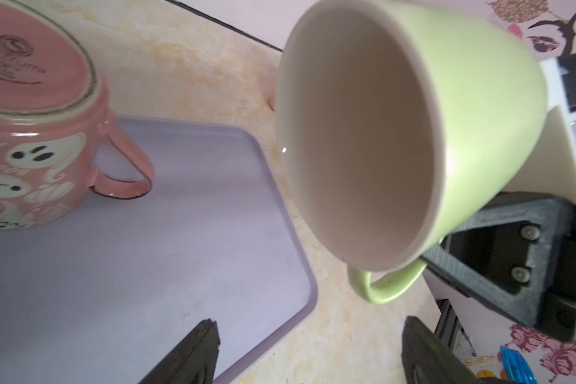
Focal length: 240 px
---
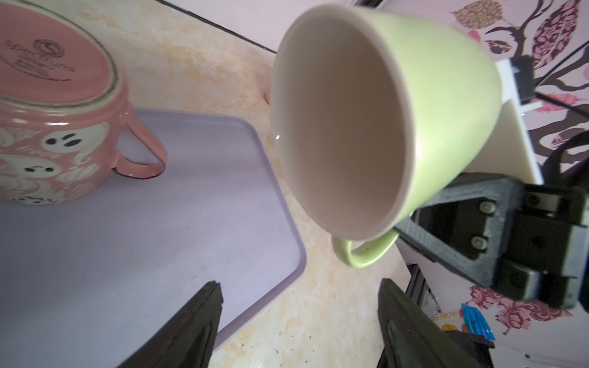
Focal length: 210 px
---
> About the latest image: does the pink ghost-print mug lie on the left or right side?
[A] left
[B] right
A
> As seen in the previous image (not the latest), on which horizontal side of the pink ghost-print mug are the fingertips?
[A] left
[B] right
B
